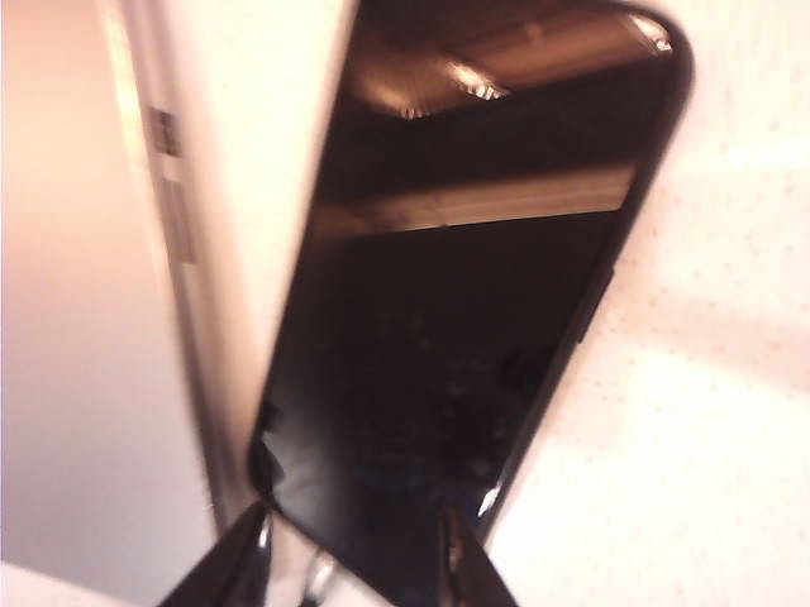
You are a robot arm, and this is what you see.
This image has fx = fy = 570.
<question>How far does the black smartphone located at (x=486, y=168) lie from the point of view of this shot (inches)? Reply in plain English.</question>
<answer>Looks like 5.2 inches.</answer>
